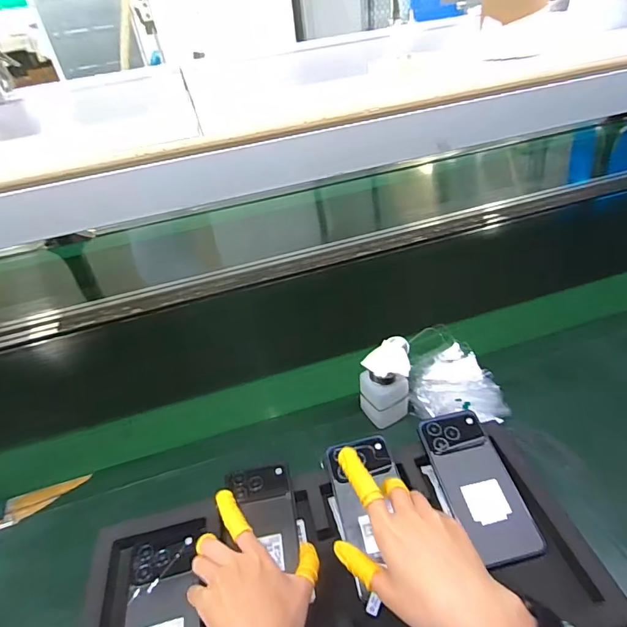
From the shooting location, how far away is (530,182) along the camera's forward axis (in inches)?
83.80

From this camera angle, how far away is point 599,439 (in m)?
0.590

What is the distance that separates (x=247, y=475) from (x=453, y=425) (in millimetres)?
251

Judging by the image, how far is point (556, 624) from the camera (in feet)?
0.923

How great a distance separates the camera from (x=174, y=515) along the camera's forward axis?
0.480 m

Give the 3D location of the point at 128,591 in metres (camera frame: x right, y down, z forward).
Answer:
(-0.186, 0.279, 0.426)

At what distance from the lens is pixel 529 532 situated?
1.423ft

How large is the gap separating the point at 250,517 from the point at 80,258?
114.1 centimetres

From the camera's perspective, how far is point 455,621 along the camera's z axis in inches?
11.07

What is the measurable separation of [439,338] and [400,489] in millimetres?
351

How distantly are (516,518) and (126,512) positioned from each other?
48.0 cm

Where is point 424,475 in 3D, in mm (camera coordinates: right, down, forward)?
(131, 192, 503)

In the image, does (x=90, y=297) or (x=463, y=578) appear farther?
(x=90, y=297)

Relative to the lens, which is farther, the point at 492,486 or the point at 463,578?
the point at 492,486

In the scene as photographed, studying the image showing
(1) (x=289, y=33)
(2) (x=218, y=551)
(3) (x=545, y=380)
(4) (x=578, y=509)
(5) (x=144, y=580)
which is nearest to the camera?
(2) (x=218, y=551)

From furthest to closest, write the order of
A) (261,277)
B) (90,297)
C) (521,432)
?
(90,297) > (261,277) > (521,432)

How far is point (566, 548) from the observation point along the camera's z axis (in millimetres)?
413

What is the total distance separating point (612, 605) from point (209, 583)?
0.355 m

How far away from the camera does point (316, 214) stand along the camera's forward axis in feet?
9.489

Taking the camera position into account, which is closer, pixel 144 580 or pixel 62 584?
pixel 144 580

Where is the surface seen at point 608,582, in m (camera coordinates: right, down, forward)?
(0.267, 0.243, 0.384)

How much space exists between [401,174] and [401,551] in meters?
2.410

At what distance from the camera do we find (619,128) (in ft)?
5.464
